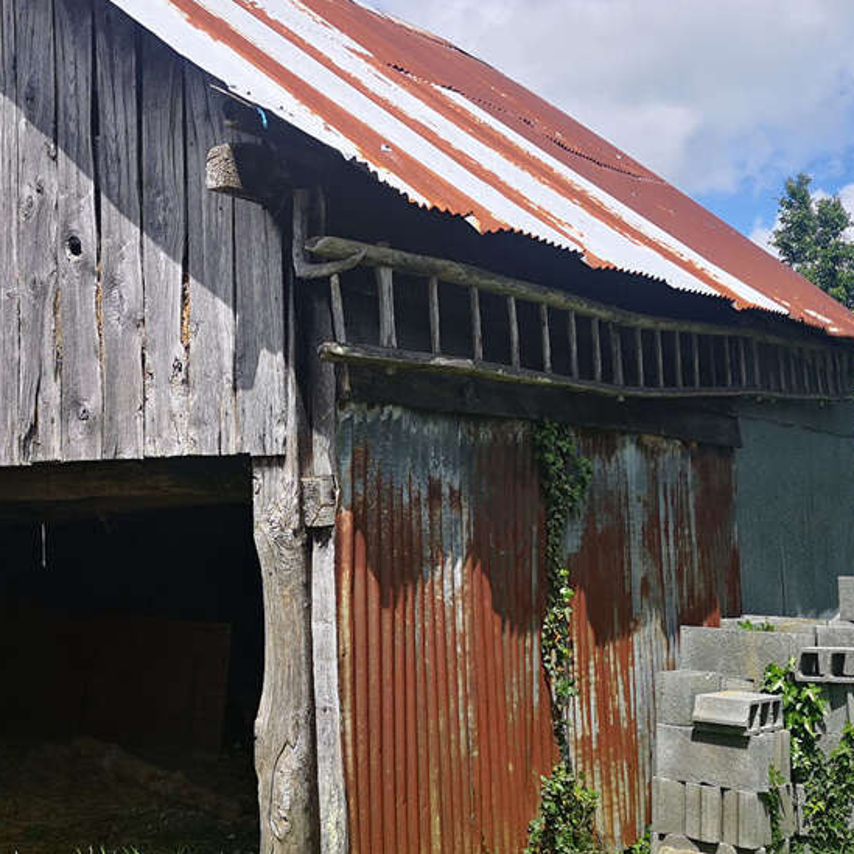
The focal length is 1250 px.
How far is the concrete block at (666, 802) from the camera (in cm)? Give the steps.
Endpoints: (668, 779), (667, 835)
True span ≈ 32.1 cm
Apparent span = √((668 − 667)² + (835 − 779)²) = 56 px
Distance from the camera = focal length × true span / apparent span = 1250 × 32.1 / 56 = 716.5 cm
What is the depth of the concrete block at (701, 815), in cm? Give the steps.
Endpoints: (703, 784), (703, 843)
True span ≈ 32.6 cm
Apparent span = 843 − 784 = 59 px
Distance from the camera = focal length × true span / apparent span = 1250 × 32.6 / 59 = 690.7 cm
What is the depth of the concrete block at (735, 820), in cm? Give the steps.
Endpoints: (738, 790), (735, 845)
True span ≈ 30.3 cm
Apparent span = √((738 − 735)² + (845 − 790)²) = 55 px
Distance from the camera = focal length × true span / apparent span = 1250 × 30.3 / 55 = 688.6 cm
